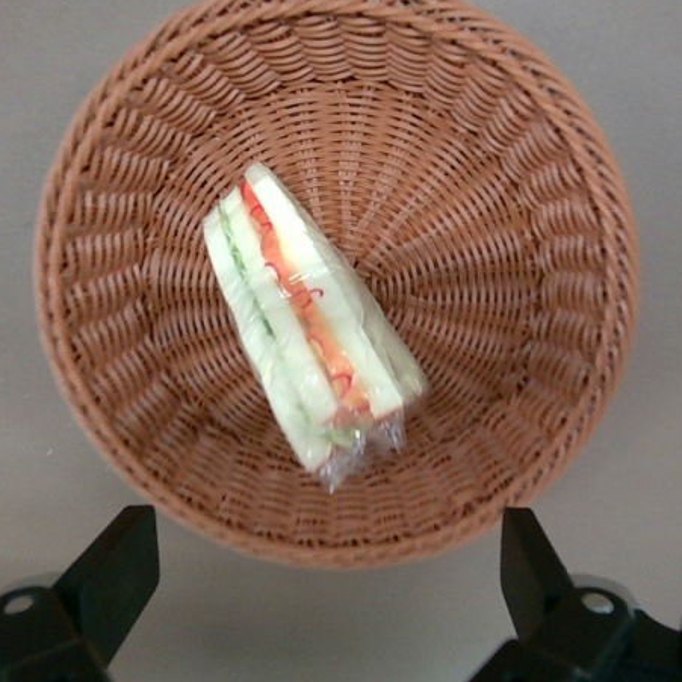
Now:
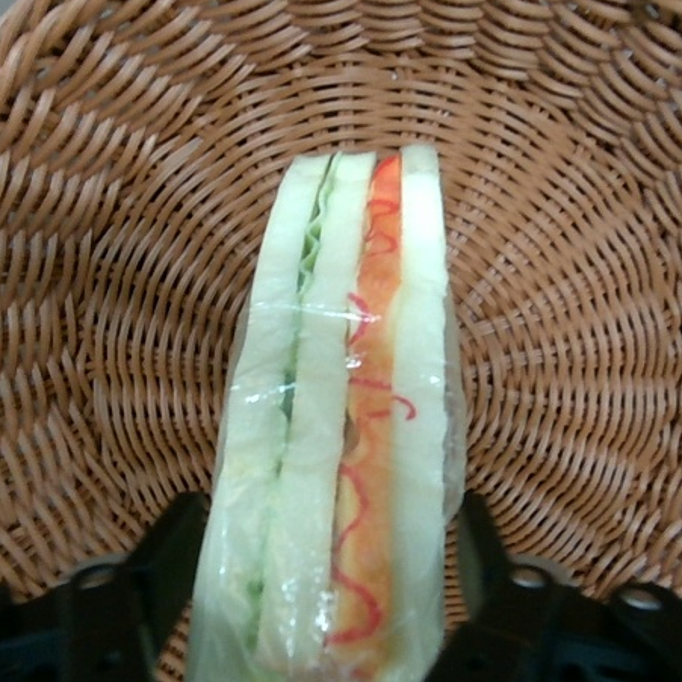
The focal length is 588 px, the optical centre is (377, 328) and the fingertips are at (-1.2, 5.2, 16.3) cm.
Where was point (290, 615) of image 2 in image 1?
[317, 404]
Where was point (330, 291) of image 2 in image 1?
[256, 269]
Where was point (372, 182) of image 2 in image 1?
[244, 202]
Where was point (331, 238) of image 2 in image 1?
[242, 244]
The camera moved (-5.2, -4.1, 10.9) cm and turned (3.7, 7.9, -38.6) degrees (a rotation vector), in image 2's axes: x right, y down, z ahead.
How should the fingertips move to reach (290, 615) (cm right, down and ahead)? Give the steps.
In image 1: (317, 404)
Lens distortion: small
Without the rotation = (317, 404) rotated by (-3.7, -7.9, 38.6) degrees = (190, 360)
Shift in y = 360 − 615 = -255 px
Pixels from centre = 360 − 328 = 32 px
Depth = (focal length × move down − pixels from centre × move ahead) / shift = (588 × (-4.1) − 32 × 10.9) / (-255) = (-2410.8 − 348.8) / (-255) = -2759.6 / (-255) = 10.8 cm
Right of the camera = (x − centre x) × depth / focal length = (290 − 377) × 10.8 / 588 = -1.6 cm
Down from the camera = (y − centre y) × depth / focal length = (615 − 328) × 10.8 / 588 = 5.3 cm
Offset = (right, down, depth) − fingertips = (-1.6, 5.3, 10.8) − (-1.2, 5.2, 16.3) = (-0.4, 0.1, -5.5) cm
Is that point where the fingertips would close? no
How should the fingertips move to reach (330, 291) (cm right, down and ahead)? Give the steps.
In image 1: (256, 269)
Lens distortion: small
Without the rotation = (256, 269) rotated by (-3.7, -7.9, 38.6) degrees = (230, 212)
Shift in x = 230 − 330 = -100 px
Pixels from centre = 230 − 377 = -147 px
Depth = (focal length × move right − pixels from centre × move ahead) / shift = (588 × (-5.2) − (-147) × 10.9) / (-100) = (-3057.6 − (-1602.3)) / (-100) = -1455.3 / (-100) = 14.6 cm
Right of the camera = (x − centre x) × depth / focal length = (330 − 377) × 14.6 / 588 = -1.2 cm
Down from the camera = (y − centre y) × depth / focal length = (291 − 328) × 14.6 / 588 = -0.9 cm
Offset = (right, down, depth) − fingertips = (-1.2, -0.9, 14.6) − (-1.2, 5.2, 16.3) = (0.0, -6.1, -1.7) cm
Is that point where the fingertips would close? no
